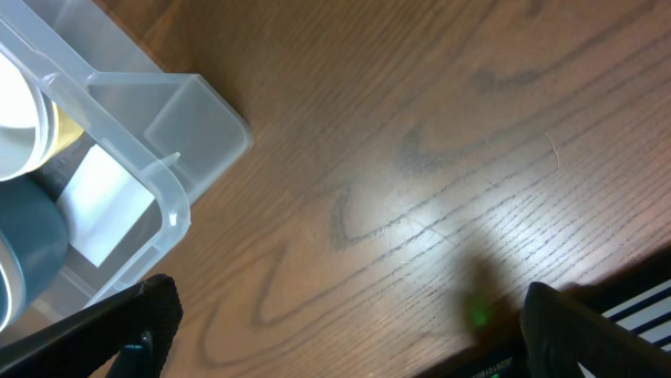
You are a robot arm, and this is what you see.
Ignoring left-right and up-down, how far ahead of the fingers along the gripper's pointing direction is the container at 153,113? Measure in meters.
About 0.217 meters
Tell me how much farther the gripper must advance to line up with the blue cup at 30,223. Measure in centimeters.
About 18.1 centimeters
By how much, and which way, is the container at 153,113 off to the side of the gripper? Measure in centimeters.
Left: 16.0 centimeters
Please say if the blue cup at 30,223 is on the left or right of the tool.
Left
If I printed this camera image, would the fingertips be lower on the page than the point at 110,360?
No
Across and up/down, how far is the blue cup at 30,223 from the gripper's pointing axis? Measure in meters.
Left: 0.265 meters, then down: 0.088 meters
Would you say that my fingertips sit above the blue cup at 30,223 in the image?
No
